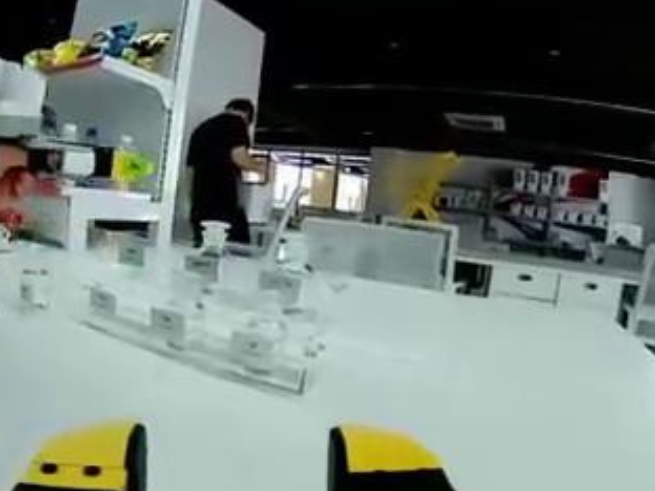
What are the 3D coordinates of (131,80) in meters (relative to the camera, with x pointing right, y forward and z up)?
(-0.556, 1.127, 0.479)

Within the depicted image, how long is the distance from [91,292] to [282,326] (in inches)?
10.47

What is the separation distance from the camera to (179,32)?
49.37 inches

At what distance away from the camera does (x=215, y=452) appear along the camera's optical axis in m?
0.30

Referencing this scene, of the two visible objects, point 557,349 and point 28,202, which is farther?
point 28,202

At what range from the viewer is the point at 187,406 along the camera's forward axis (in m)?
0.37

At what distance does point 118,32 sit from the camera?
43.07 inches

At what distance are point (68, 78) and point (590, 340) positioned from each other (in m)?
1.53

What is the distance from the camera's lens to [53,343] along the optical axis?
1.409 feet

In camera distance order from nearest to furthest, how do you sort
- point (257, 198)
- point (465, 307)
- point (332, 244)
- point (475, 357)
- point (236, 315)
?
1. point (236, 315)
2. point (475, 357)
3. point (465, 307)
4. point (332, 244)
5. point (257, 198)

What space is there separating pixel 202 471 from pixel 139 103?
1.29 m

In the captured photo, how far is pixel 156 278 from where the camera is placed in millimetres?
529

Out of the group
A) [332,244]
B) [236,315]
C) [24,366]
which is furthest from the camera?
[332,244]

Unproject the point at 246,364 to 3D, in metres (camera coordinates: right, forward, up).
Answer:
(-0.082, 0.450, -0.126)

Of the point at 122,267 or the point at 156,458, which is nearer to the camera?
the point at 156,458

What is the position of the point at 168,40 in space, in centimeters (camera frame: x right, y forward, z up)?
(-49.7, 126.5, 66.9)

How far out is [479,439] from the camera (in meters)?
0.37

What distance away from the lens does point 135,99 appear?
1285 mm

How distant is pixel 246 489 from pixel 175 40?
4.476 ft

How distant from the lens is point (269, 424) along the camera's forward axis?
364mm

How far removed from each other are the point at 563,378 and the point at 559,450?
9.03 inches

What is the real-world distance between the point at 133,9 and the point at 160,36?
0.896 ft

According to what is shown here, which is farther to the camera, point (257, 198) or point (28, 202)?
point (257, 198)
